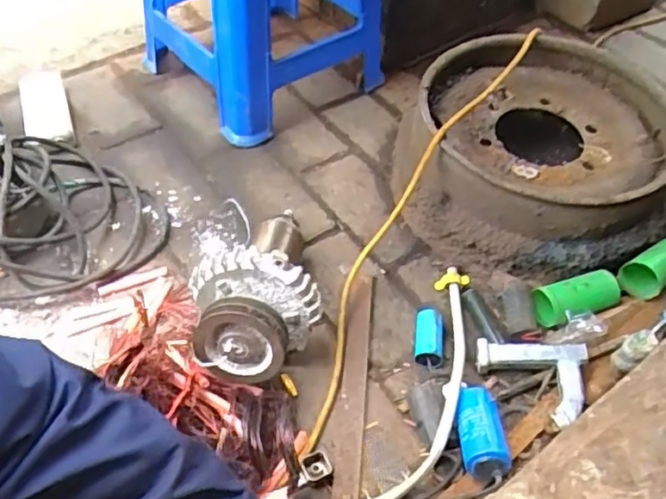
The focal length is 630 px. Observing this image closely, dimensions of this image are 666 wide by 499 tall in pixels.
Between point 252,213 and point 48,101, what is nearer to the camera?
point 252,213

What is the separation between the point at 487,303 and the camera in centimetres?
94.0

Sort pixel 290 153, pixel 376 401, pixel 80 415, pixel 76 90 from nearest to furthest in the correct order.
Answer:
pixel 80 415 → pixel 376 401 → pixel 290 153 → pixel 76 90

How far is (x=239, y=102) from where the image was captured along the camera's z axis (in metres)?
1.087

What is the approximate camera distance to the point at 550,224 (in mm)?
879

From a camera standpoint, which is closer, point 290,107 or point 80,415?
point 80,415

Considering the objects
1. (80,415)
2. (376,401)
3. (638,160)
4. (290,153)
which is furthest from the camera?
(290,153)

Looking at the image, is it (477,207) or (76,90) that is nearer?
(477,207)

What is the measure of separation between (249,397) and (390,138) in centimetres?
59.4

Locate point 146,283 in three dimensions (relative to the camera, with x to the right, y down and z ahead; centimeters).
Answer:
(-27.9, 5.1, 93.2)

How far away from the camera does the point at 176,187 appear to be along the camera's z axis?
41.35 inches

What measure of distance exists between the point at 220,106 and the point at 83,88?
33.9 centimetres

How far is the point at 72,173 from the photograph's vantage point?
42.33 inches

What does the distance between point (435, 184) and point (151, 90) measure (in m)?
0.641

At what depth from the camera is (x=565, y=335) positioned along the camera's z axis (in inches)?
33.98

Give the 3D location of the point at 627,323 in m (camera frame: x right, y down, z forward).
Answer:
(0.412, 0.103, 0.887)

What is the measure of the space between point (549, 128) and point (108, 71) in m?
0.882

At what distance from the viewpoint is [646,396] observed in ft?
2.177

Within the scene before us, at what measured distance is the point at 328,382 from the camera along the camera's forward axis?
821mm

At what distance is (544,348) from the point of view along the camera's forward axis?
0.829 meters

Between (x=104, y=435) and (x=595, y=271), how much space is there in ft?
2.565

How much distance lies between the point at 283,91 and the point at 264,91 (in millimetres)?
194

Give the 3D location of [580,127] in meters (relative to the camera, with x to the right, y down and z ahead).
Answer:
(0.402, -0.198, 1.038)
